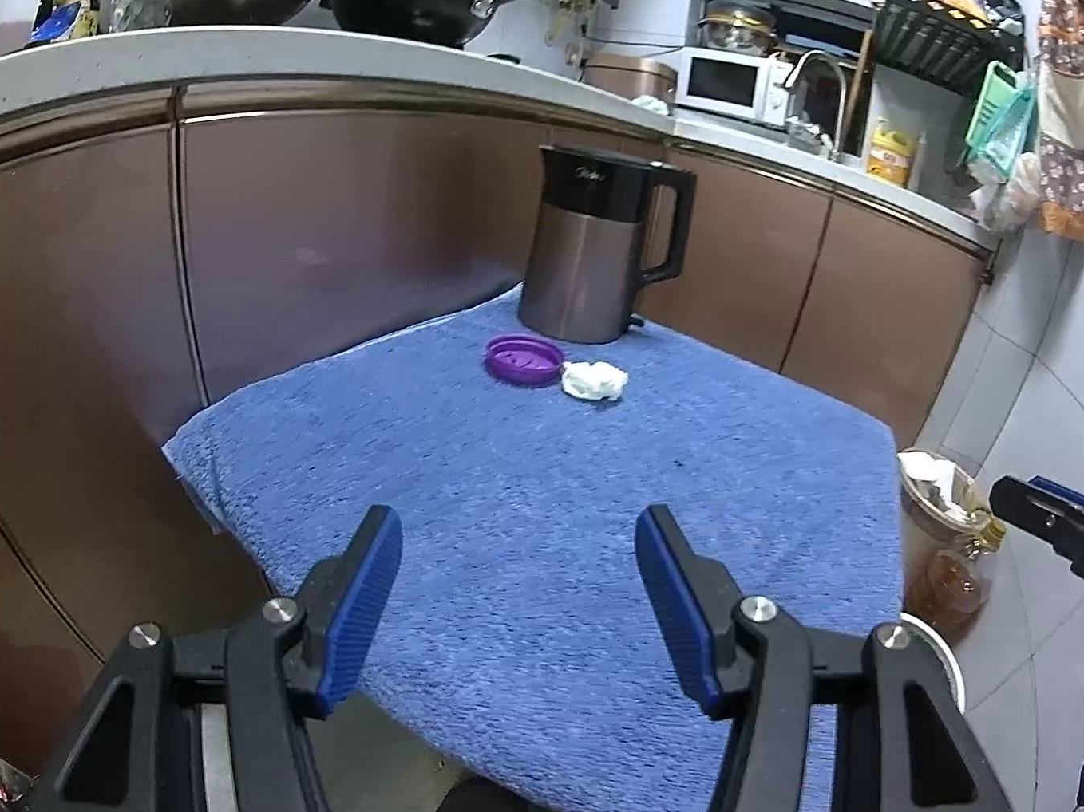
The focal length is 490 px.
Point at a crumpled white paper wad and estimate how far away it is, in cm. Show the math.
Location: (595, 380)
Edge pixels: (560, 382), (627, 382)
Size in pixels = 627 − 560 = 67 px
True size ≈ 6.9 cm
Depth = focal length × true size / size in pixels = 490 × 6.9 / 67 = 50.5 cm
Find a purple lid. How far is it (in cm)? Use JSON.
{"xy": [524, 360], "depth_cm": 54.4}
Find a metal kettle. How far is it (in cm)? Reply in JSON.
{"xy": [597, 243], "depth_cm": 57.0}
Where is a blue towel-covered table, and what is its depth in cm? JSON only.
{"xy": [526, 525], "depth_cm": 33.8}
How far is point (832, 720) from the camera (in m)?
0.196
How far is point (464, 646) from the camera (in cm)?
24.7
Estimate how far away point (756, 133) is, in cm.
141.0
